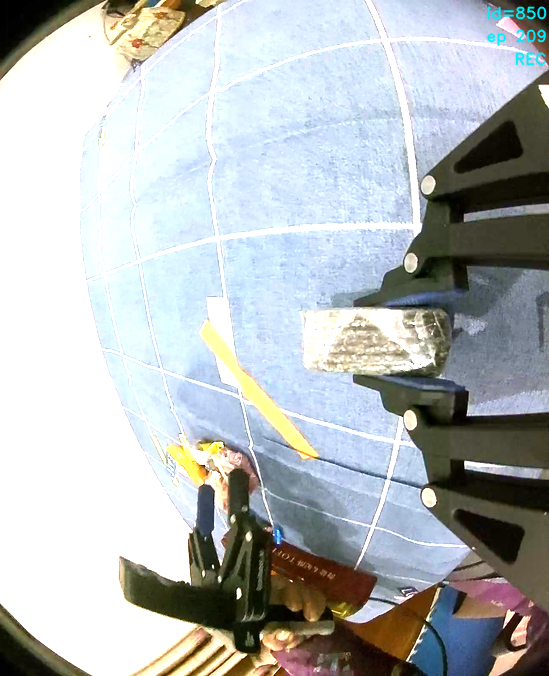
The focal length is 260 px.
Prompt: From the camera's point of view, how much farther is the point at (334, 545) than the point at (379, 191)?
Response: 0.131 metres

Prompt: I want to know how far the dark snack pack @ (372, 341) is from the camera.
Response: 0.096 metres

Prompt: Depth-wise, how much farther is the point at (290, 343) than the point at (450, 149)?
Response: 0.088 metres

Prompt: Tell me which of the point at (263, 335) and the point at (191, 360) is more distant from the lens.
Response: the point at (191, 360)

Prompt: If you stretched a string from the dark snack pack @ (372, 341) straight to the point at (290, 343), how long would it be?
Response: 0.076 metres

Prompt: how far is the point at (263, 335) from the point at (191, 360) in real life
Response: 0.096 metres

